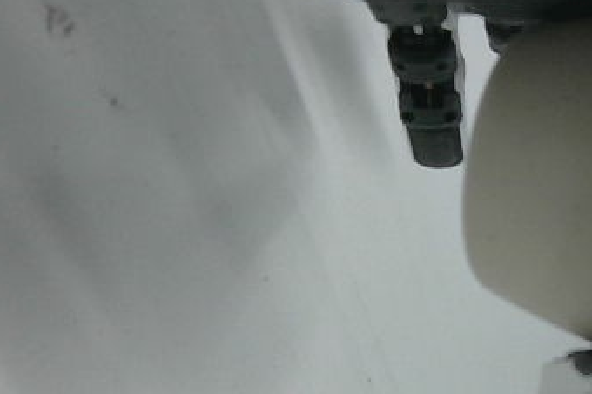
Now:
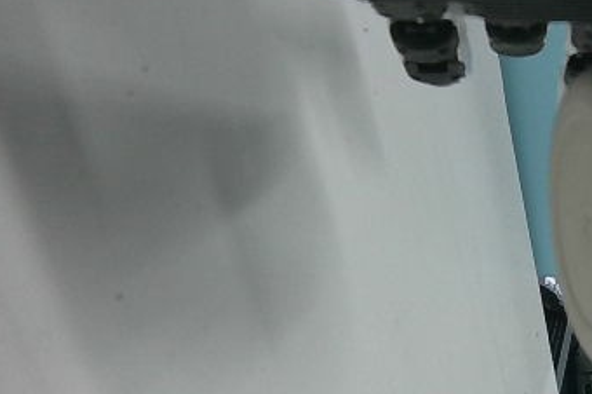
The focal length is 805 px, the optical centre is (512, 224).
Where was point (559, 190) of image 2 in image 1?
out of view
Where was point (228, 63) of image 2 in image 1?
out of view
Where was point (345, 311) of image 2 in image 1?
out of view
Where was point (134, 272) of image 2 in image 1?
out of view
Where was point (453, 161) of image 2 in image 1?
out of view
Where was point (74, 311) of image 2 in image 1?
out of view
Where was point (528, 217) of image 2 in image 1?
out of view
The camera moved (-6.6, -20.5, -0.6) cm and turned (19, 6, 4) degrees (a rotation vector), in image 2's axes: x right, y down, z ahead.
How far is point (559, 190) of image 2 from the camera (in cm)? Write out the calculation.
Same point in image 1: out of view, so can't triangulate
Depth ≈ 11.9 cm
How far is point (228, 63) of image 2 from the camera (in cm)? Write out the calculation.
Same point in image 1: out of view, so can't triangulate
Depth ≈ 21.9 cm
